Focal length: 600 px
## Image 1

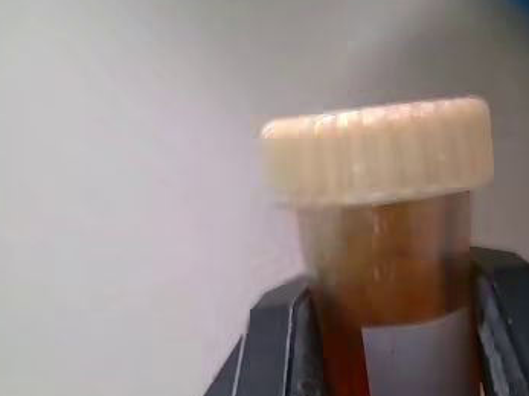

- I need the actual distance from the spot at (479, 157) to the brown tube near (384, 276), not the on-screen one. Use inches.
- 0.8 in
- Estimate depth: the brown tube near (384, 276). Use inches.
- 3.1 in
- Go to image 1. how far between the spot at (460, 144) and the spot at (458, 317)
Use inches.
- 1.0 in
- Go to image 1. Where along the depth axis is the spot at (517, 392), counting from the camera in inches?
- 2.4 in
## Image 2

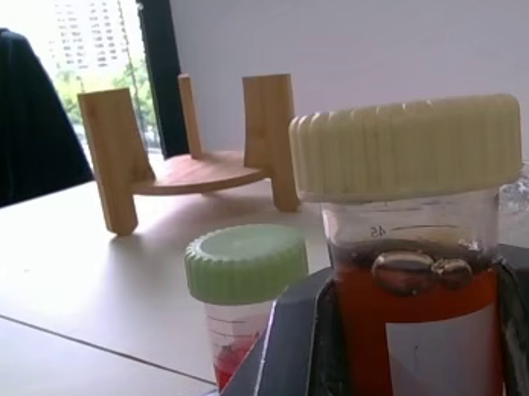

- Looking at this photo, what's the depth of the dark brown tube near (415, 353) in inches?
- 3.1 in
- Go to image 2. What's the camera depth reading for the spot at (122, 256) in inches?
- 21.9 in
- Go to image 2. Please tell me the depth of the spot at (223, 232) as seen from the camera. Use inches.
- 7.1 in
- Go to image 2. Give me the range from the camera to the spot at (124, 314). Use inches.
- 17.0 in
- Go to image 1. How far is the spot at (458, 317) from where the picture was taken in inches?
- 3.1 in
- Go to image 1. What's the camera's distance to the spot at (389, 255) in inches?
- 3.0 in
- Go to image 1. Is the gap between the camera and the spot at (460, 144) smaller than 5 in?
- yes
